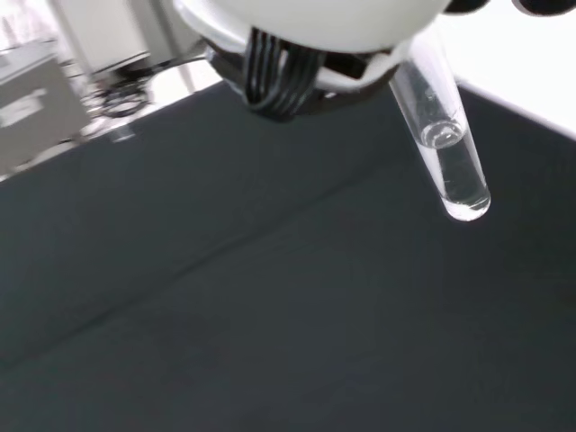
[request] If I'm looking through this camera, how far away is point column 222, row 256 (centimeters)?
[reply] 57.6 centimeters.
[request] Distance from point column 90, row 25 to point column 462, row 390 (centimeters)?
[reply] 206.7 centimeters.
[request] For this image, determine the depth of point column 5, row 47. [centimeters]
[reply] 225.6 centimeters.
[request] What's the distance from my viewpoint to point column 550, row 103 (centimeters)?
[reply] 67.2 centimeters.
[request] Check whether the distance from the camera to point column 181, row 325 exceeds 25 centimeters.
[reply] Yes.
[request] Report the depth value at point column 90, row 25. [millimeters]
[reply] 2087 millimeters.
